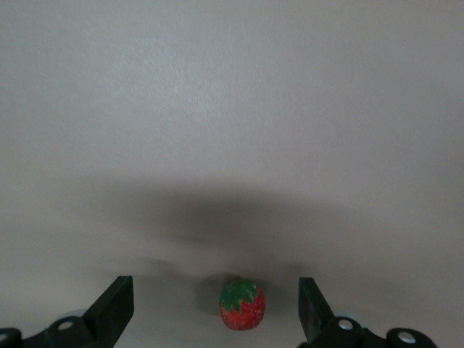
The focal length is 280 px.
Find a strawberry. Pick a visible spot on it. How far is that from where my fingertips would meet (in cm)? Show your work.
Where the fingertips would meet: pixel (216, 283), depth ≈ 16.4 cm
Strawberry: pixel (242, 304), depth ≈ 17.9 cm
Ahead = object depth - fingertip depth = 17.9 - 16.4 = 1.5 cm
Right of the fingertips ≈ 1.6 cm
Down from the fingertips ≈ 1.9 cm
Straight-line distance = √(ahead² + right² + down²) = √(1.5² + 1.6² + 1.9²) = 2.9 cm
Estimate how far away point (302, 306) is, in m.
0.140
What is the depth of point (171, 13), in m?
0.180
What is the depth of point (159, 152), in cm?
18.8
